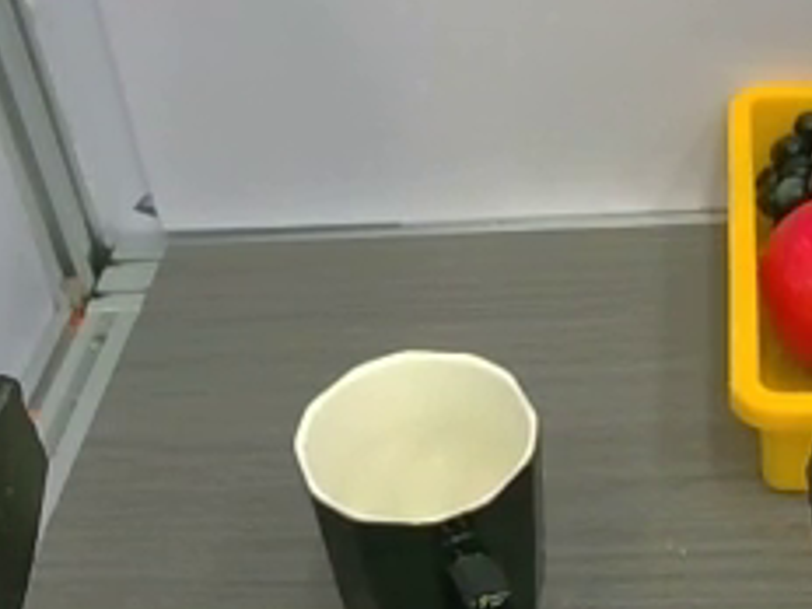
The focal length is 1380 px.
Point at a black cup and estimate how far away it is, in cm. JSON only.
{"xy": [418, 453], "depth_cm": 51.1}
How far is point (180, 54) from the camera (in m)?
0.734
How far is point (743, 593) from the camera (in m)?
0.533
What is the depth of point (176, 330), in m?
0.711
